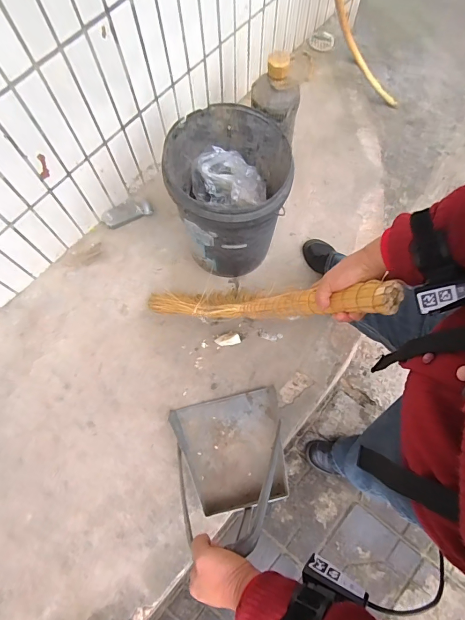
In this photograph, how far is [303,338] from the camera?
112.7 centimetres

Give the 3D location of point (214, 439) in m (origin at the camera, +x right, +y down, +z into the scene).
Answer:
(-0.051, 0.382, 1.017)

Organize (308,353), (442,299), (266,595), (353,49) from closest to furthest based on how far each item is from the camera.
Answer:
1. (266,595)
2. (442,299)
3. (308,353)
4. (353,49)

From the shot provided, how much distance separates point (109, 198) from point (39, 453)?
81.4 centimetres

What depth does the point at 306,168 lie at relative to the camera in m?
1.379

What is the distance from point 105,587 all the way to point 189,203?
101.1 cm

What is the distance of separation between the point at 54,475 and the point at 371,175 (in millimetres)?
1439

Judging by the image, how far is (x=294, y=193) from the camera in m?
1.350

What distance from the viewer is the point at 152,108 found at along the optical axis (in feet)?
3.840

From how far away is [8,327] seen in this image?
1.131 m

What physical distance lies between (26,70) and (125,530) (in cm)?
110.0

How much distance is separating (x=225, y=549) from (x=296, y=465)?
793 millimetres

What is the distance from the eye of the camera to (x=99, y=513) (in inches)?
37.61

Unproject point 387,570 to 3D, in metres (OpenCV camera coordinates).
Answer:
(0.473, 0.797, 0.993)

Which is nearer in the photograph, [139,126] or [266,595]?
[266,595]

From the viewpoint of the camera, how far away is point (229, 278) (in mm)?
1217

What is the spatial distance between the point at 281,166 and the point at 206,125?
221mm

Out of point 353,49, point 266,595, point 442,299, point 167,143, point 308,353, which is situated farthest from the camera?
point 353,49

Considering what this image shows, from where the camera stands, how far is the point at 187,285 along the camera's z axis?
4.032 feet

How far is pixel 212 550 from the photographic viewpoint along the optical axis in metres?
0.385

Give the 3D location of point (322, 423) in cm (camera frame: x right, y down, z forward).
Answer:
(30.8, 38.7, 116.9)

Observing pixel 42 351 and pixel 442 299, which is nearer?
pixel 442 299

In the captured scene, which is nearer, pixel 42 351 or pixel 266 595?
pixel 266 595
